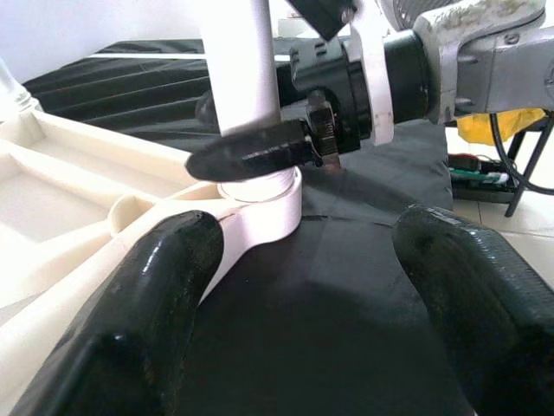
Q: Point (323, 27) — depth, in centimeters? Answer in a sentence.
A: Point (323, 27) has a depth from the camera of 15.7 centimeters.
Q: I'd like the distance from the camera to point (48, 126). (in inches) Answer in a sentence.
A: Point (48, 126) is at a depth of 16.1 inches.
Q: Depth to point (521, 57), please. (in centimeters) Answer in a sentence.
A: Point (521, 57) has a depth from the camera of 15.6 centimeters.
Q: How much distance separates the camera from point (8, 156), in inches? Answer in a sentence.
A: The range from the camera to point (8, 156) is 13.6 inches.
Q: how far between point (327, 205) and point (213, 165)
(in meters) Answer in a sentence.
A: Taking depth into account, point (327, 205) and point (213, 165) are 0.132 meters apart.
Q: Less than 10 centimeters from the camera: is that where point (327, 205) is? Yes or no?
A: No
